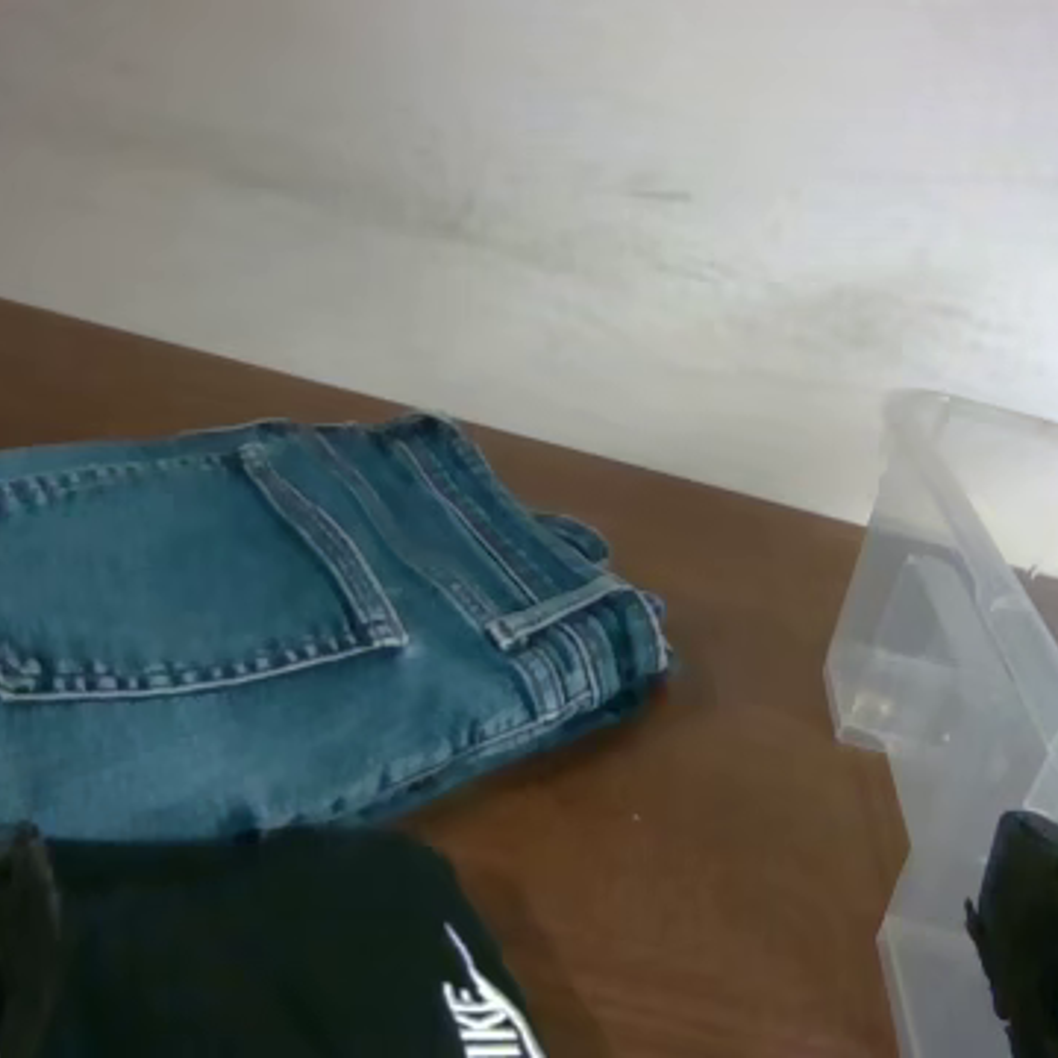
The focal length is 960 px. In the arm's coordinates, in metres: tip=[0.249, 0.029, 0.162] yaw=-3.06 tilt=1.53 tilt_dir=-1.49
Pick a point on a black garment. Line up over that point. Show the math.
Black garment: pixel (268, 950)
Where the gripper would land: below the picture
Offset right in the picture ≈ -0.038 m
Offset up in the picture ≈ 0.092 m
Picture right, in the arm's axes = (cos(yaw), sin(yaw)) = (cos(-3.06), sin(-3.06)) = (-0.997, -0.082)
Picture up, in the arm's axes = (-sin(yaw), cos(yaw)) = (0.082, -0.997)
Move = offset right · picture right + offset up · picture up = -0.038 · (-0.997, -0.082) + 0.092 · (0.082, -0.997) = (0.045, -0.089) m
Target = tip + move = (0.249, 0.029) + (0.045, -0.089) = (0.294, -0.060) m
Distance to move = √(0.045² + (-0.089)²) = 0.100 m
Lined up before moving (within 0.02 m)? 0.100 ≥ 0.02, so no
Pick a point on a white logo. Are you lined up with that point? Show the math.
White logo: pixel (489, 1015)
Where the gripper would land: below the picture
Offset right in the picture ≈ 0.020 m
Offset up in the picture ≈ 0.083 m
Picture right, in the arm's axes = (cos(yaw), sin(yaw)) = (cos(-3.06), sin(-3.06)) = (-0.997, -0.082)
Picture up, in the arm's axes = (-sin(yaw), cos(yaw)) = (0.082, -0.997)
Move = offset right · picture right + offset up · picture up = 0.020 · (-0.997, -0.082) + 0.083 · (0.082, -0.997) = (-0.013, -0.084) m
Target = tip + move = (0.249, 0.029) + (-0.013, -0.084) = (0.236, -0.055) m
Distance to move = √((-0.013)² + (-0.084)²) = 0.085 m
Lined up (within 0.02 m)? 0.085 ≥ 0.02, so no
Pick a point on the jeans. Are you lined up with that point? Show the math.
Jeans: pixel (216, 633)
Where the gripper would land: below the picture
Offset right in the picture ≈ -0.080 m
Offset up in the picture ≈ 0.189 m
Picture right, in the arm's axes = (cos(yaw), sin(yaw)) = (cos(-3.06), sin(-3.06)) = (-0.997, -0.082)
Picture up, in the arm's axes = (-sin(yaw), cos(yaw)) = (0.082, -0.997)
Move = offset right · picture right + offset up · picture up = -0.080 · (-0.997, -0.082) + 0.189 · (0.082, -0.997) = (0.095, -0.182) m
Target = tip + move = (0.249, 0.029) + (0.095, -0.182) = (0.344, -0.153) m
Distance to move = √(0.095² + (-0.182)²) = 0.205 m
Lined up (within 0.02 m)? 0.205 ≥ 0.02, so no
